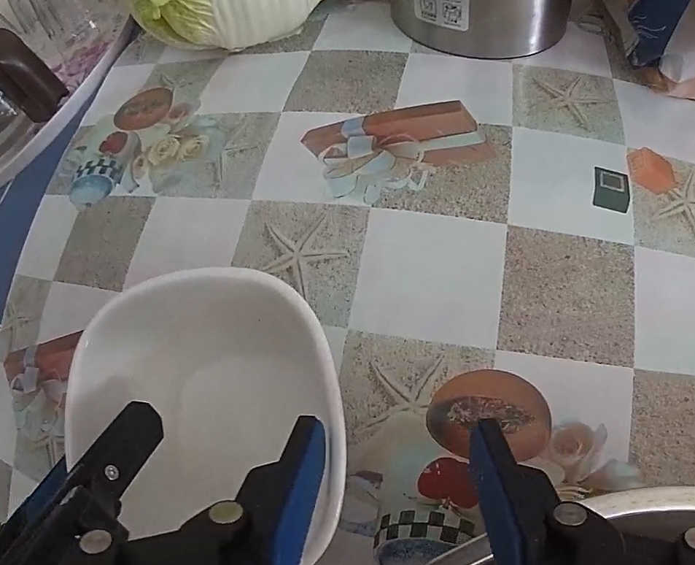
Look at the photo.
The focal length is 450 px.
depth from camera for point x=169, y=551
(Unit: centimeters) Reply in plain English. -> From the lens, point x=169, y=551 is about 7.0cm away.
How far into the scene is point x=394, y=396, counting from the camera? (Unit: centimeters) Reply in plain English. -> Relative to the camera, point x=394, y=396 sits at a depth of 18.7cm.
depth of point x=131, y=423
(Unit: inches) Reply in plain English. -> Point x=131, y=423 has a depth from the camera of 5.7in.
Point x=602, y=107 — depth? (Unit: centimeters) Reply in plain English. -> Measured from the camera, point x=602, y=107 is 21.9cm away.
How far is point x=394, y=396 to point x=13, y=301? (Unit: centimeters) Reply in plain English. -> The direct distance between point x=394, y=396 and point x=13, y=301 works out to 26.7cm.
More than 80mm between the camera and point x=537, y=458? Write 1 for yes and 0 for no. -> 1
